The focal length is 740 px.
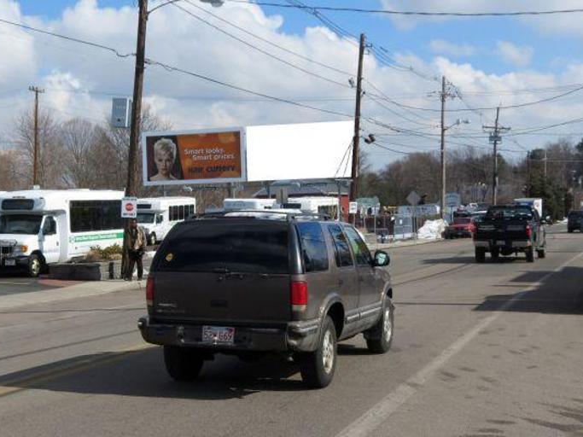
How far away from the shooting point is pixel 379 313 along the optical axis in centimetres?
939

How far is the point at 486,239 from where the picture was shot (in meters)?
27.7

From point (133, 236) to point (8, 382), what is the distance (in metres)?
14.8

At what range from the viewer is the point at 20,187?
6995 cm

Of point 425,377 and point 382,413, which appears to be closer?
point 382,413

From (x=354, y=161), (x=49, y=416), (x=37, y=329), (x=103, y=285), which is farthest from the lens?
(x=354, y=161)

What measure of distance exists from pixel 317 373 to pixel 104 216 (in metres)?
23.0

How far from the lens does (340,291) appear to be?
799cm

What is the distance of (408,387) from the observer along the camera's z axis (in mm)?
7704

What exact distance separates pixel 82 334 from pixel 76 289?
910 cm

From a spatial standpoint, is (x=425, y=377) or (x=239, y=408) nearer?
(x=239, y=408)

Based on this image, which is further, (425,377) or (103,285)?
(103,285)

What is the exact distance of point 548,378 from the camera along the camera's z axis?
26.8 ft

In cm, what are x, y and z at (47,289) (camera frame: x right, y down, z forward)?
(-701, 205, 2124)

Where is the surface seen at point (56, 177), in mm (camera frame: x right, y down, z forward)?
(-21910, -3784, 69063)

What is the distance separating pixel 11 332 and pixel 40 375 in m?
4.92

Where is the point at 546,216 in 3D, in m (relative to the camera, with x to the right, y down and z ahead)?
(10.61, -0.09, 30.70)

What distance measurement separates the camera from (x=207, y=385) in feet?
25.7

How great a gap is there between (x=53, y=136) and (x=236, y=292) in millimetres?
66422

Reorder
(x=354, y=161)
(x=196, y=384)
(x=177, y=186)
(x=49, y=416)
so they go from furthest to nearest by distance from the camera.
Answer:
1. (x=177, y=186)
2. (x=354, y=161)
3. (x=196, y=384)
4. (x=49, y=416)

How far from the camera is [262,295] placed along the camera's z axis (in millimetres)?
7134

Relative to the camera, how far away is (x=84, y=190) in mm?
28257

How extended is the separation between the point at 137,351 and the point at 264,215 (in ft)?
11.5
